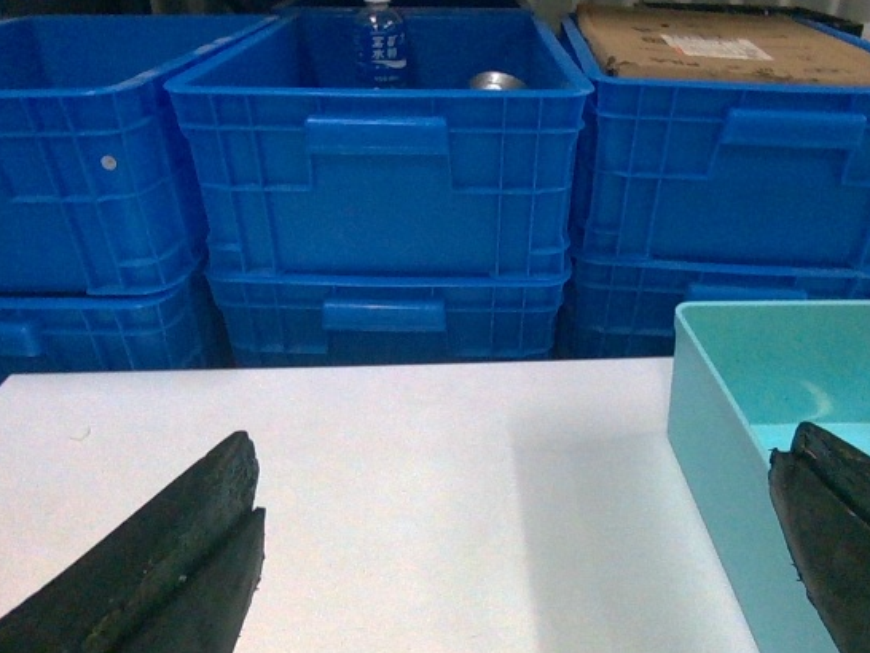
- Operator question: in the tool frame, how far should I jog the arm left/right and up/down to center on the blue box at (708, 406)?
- You'd move 12.7 centimeters right and 16.7 centimeters down.
